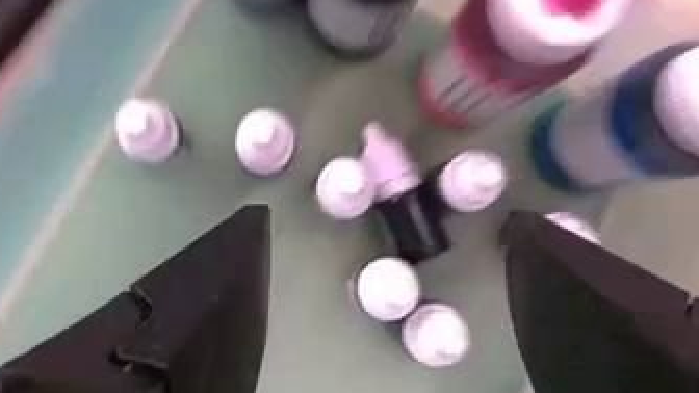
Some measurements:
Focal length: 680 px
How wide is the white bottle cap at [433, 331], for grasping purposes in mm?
Looks like 18 millimetres.
